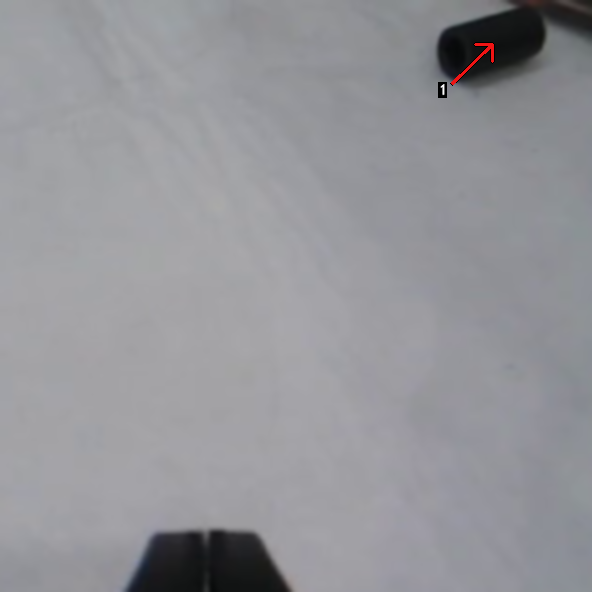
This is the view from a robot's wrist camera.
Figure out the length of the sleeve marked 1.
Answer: I make the sleeve marked 1 about 1.5 inches.
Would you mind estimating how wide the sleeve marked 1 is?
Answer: Approximately 0.8 inches.
